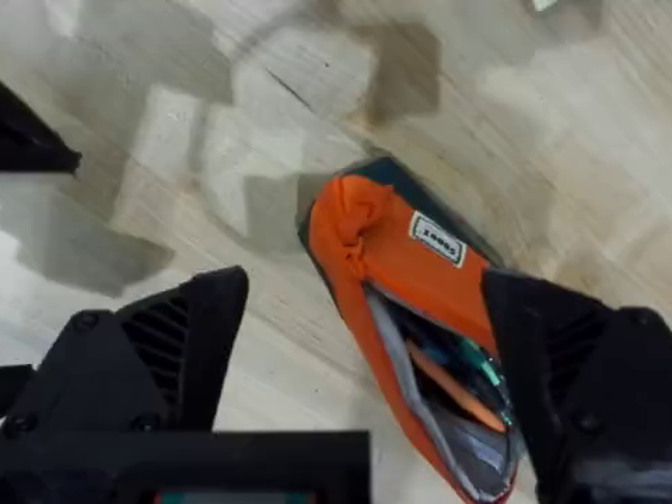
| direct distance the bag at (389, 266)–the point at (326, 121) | 11 cm |
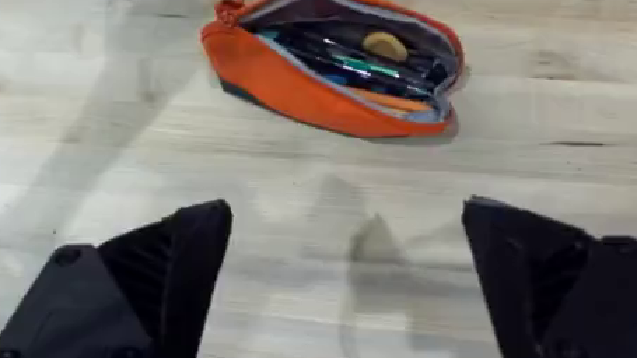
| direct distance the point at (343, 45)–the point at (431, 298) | 24 cm |
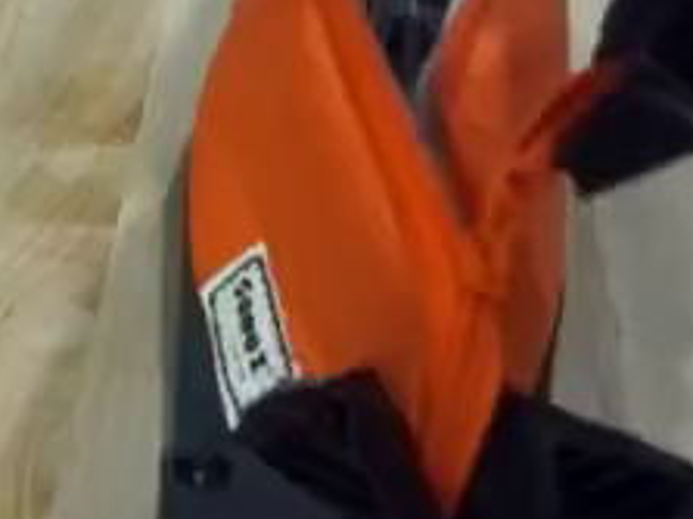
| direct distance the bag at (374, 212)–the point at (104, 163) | 15 cm |
